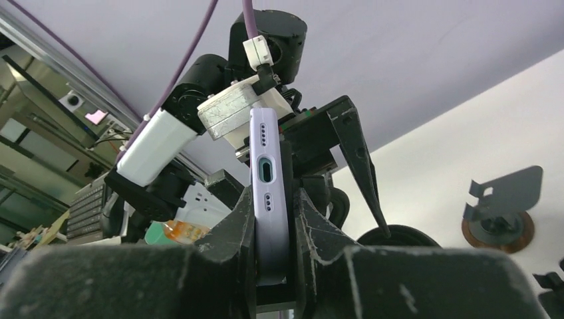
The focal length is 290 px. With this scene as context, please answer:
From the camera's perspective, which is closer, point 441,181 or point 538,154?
point 538,154

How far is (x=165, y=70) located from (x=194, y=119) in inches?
16.06

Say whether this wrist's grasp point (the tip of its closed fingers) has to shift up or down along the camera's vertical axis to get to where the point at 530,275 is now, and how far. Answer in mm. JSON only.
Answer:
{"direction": "down", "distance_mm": 141}

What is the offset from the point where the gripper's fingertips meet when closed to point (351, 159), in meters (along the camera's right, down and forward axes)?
(0.061, -0.018, 0.093)

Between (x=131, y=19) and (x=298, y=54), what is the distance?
50.5cm

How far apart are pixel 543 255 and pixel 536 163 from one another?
0.162 m

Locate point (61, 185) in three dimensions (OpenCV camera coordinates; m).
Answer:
(-3.557, 0.409, 4.628)

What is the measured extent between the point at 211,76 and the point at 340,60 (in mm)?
427

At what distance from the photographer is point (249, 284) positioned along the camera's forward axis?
7.3 centimetres

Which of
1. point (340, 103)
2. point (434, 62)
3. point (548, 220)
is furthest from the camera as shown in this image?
point (434, 62)

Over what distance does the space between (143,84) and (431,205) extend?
0.692 metres

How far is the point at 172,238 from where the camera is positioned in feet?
2.882

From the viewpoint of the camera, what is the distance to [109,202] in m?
0.625

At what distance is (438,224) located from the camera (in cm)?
51.7

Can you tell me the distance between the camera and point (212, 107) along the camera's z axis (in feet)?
0.641

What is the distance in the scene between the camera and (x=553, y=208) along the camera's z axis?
42.3cm

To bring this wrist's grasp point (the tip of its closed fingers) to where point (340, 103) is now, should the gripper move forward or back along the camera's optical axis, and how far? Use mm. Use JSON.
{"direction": "forward", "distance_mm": 78}

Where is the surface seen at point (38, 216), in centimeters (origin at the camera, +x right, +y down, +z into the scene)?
(-364.8, 84.2, 430.1)

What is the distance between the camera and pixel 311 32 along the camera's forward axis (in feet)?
2.018

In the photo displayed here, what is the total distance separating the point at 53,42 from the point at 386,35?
73.3cm

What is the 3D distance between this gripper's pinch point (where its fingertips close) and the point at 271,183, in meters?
0.042

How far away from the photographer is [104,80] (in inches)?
27.01

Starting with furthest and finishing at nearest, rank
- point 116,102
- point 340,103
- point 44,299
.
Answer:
1. point 116,102
2. point 340,103
3. point 44,299

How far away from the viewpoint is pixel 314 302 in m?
0.061

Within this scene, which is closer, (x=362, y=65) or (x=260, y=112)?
(x=260, y=112)

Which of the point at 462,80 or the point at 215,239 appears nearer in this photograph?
the point at 215,239

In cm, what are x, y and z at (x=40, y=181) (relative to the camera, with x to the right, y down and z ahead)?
(-374.1, 32.0, 444.7)
